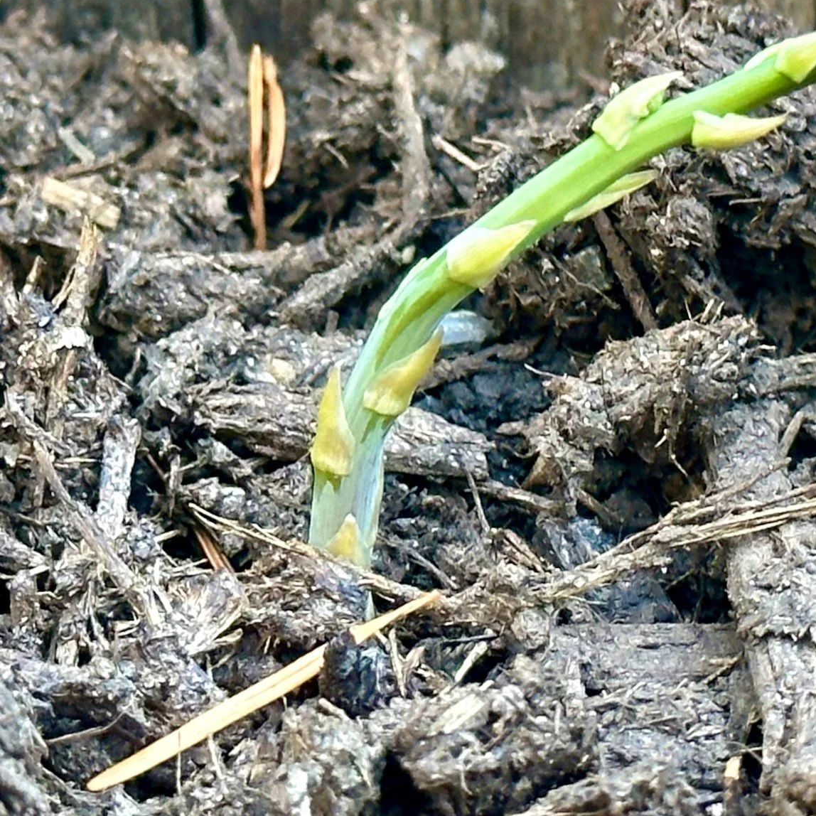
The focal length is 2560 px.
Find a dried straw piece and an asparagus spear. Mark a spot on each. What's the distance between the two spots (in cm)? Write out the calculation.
Dried straw piece: pixel (244, 702), depth ≈ 36.0 cm
Asparagus spear: pixel (587, 190), depth ≈ 36.9 cm
Difference in the image plane ≈ 8.7 cm
Depth difference = 36.9 − 36.0 = 0.9 cm
Total distance = √(difference in the image plane² + depth difference²) = √(8.7² + 0.9²) = 8.7 cm
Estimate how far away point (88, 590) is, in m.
0.371
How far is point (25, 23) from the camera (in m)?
0.488
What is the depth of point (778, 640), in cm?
37.2
